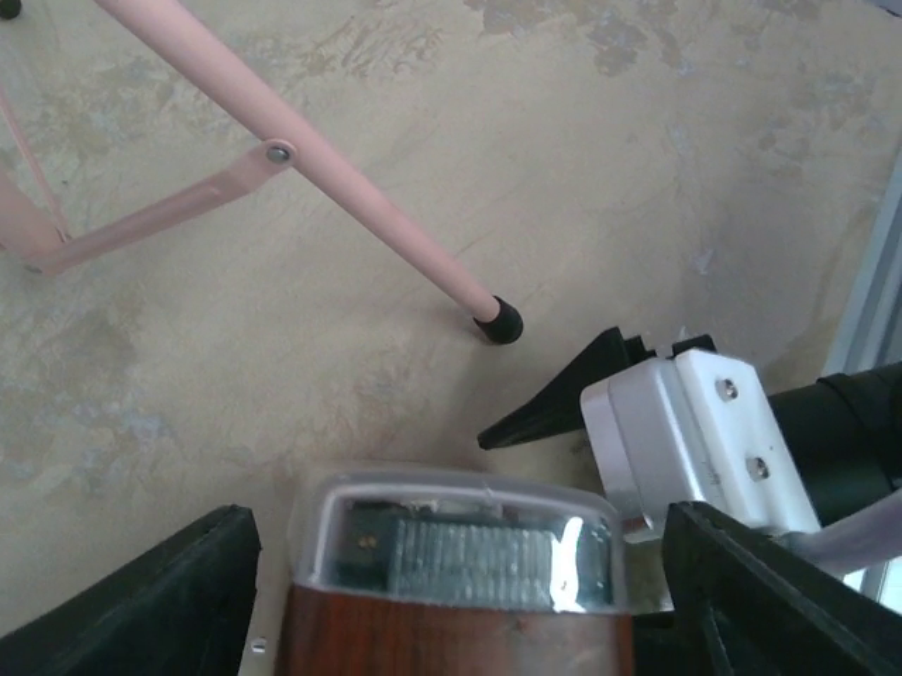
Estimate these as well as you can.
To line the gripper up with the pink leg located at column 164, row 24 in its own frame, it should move 7 centimetres left and 8 centimetres up.
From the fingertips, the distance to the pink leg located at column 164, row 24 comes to 13 centimetres.
